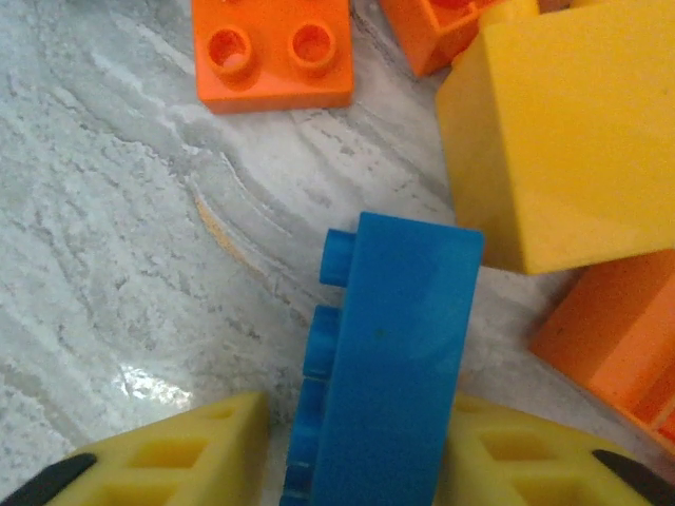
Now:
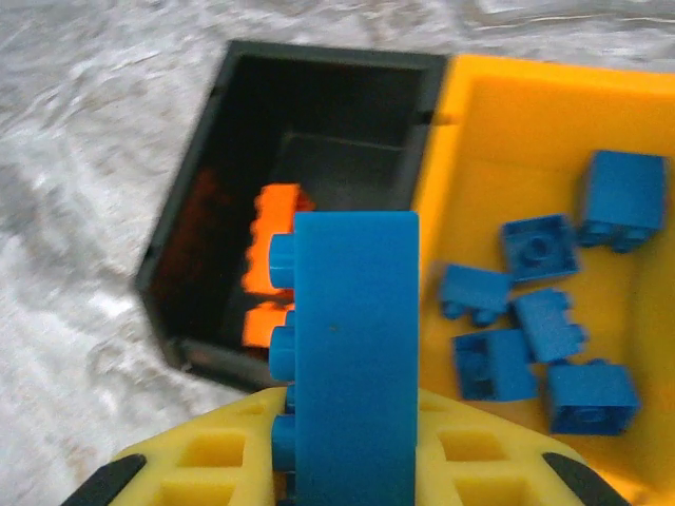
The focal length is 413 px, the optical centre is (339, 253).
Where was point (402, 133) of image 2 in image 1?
out of view
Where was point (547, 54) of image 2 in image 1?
out of view
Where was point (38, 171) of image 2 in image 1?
out of view
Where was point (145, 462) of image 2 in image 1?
on the gripper
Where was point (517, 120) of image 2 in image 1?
out of view
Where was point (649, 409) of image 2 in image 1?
out of view
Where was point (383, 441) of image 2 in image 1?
moved
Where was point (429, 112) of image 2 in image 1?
out of view
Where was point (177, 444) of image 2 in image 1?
on the gripper
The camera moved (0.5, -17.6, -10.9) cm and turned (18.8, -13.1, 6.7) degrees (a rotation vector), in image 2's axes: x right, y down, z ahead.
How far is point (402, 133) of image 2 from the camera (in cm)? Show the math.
Same point in image 1: out of view, so can't triangulate
Depth ~ 24.6 cm
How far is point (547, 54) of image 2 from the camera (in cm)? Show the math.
Same point in image 1: out of view, so can't triangulate
Depth ~ 26.3 cm
